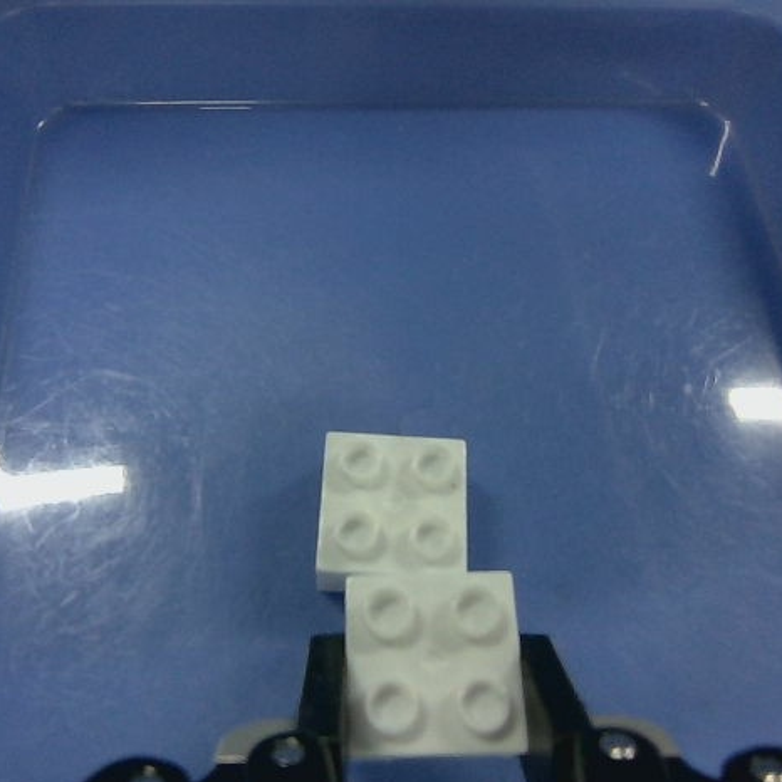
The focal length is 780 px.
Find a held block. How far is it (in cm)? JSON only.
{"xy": [435, 665], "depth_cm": 13.8}
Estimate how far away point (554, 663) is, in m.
0.14
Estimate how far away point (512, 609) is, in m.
0.14
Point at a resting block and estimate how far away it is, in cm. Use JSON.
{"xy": [393, 512], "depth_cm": 16.6}
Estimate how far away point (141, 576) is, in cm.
17.7
